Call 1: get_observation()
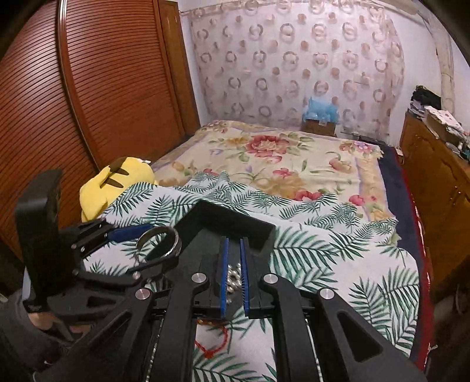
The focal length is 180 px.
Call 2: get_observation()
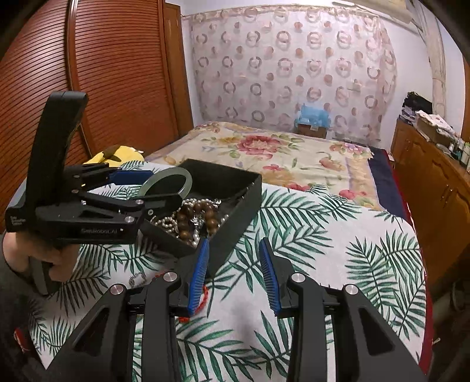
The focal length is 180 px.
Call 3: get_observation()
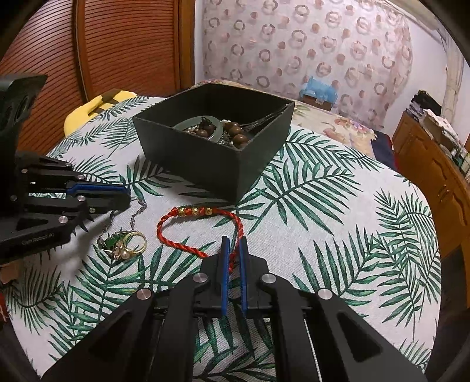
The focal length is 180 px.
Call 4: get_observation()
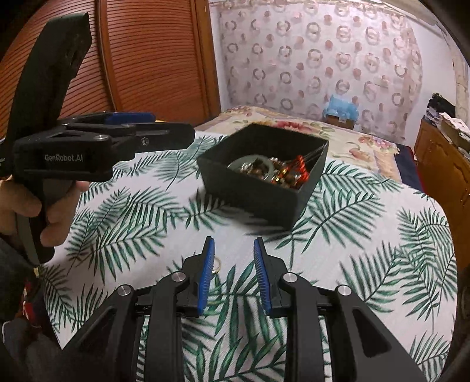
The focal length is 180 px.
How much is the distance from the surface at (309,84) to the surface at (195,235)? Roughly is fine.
~2.0 m
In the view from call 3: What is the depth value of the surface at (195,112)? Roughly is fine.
~0.2 m
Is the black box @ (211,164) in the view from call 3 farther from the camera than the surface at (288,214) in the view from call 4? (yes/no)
no
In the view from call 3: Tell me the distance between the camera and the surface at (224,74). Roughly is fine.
~1.8 m
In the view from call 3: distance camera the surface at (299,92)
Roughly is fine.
~1.6 m
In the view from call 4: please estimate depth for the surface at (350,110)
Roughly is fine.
~1.4 m
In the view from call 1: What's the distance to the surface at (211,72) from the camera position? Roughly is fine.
~1.7 m
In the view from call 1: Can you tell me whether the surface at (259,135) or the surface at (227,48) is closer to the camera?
the surface at (259,135)
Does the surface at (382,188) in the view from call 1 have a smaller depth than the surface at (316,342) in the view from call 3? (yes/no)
no
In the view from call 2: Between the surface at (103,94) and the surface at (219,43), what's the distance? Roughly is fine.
~1.5 m
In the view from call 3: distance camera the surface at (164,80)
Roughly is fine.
~1.0 m
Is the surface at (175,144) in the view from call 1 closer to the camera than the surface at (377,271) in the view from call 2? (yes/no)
no
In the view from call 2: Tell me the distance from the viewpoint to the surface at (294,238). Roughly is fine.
~0.2 m
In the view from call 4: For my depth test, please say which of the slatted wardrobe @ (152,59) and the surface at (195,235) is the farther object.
the slatted wardrobe @ (152,59)
